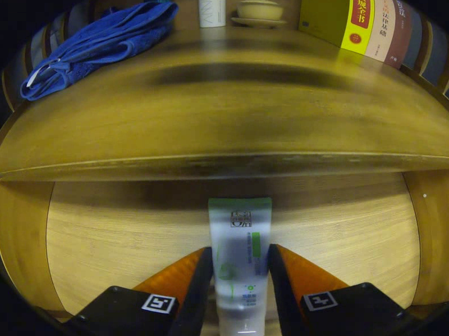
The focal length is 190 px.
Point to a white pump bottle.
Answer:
(211, 1)

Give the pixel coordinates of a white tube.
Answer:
(241, 262)

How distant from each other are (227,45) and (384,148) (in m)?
0.132

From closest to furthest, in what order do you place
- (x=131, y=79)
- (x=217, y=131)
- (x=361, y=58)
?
1. (x=217, y=131)
2. (x=131, y=79)
3. (x=361, y=58)

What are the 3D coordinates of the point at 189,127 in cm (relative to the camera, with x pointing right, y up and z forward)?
(-1.4, 1.9, 7.1)

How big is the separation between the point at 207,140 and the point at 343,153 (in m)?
0.053

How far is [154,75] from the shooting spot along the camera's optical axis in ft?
0.313

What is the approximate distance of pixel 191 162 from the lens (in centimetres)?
6.7

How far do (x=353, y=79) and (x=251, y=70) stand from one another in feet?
0.241

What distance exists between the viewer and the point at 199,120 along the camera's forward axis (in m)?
0.073

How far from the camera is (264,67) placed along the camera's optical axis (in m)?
0.093

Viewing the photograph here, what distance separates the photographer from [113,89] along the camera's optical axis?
9.3 centimetres

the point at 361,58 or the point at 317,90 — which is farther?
the point at 361,58

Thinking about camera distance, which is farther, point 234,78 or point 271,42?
point 271,42

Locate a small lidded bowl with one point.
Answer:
(259,11)

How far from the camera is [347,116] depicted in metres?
0.072

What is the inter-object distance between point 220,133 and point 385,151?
7.6cm

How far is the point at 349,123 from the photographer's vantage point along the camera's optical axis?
0.228 feet

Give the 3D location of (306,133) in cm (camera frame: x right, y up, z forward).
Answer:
(3.2, 1.6, 6.7)

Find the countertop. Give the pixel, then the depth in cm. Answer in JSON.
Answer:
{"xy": [224, 114], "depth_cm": 7.3}

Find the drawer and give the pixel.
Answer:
[339, 239]

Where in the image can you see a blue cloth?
(99, 43)

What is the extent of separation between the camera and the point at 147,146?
6.8cm
